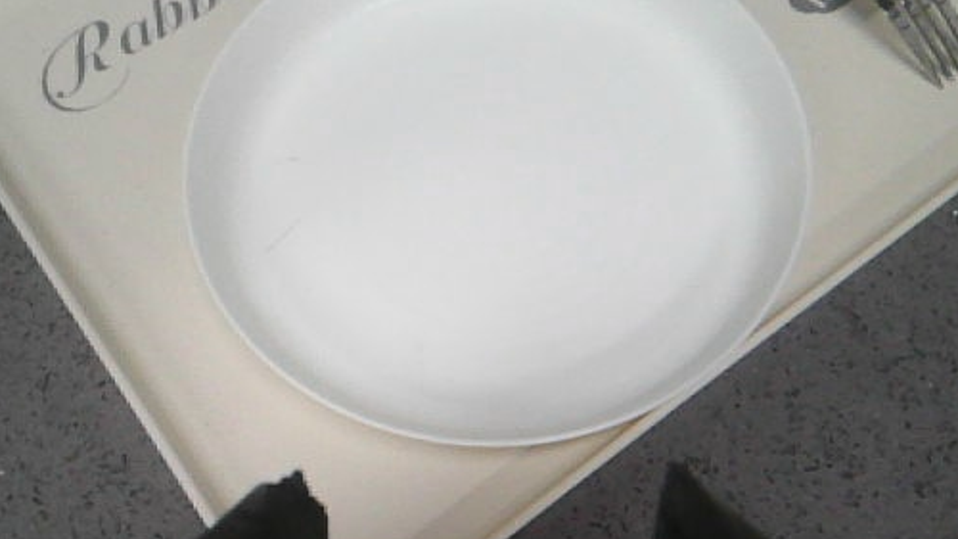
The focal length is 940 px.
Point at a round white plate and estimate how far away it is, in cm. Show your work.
Position in the image: (499, 150)
Edge pixels: (188, 182), (807, 182)
Span in the image = 807 − 188 = 619 px
True span ≈ 18.2 cm
Distance from the camera = focal length × true span ÷ span in the image = 940 × 18.2 ÷ 619 = 27.6 cm
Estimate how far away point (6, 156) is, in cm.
30.4
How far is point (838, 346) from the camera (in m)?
0.271
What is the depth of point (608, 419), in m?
0.250
